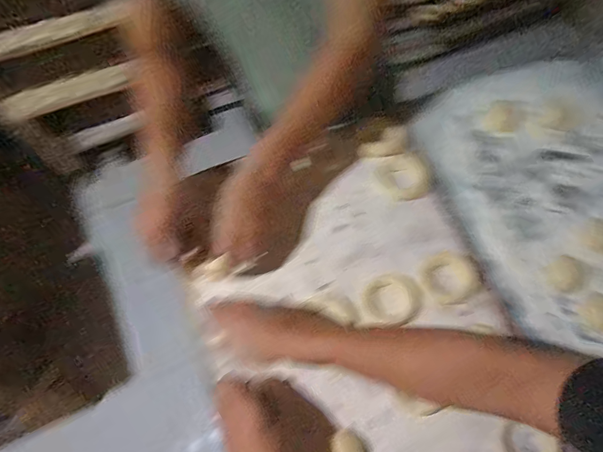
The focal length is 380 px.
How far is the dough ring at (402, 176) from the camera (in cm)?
59.6
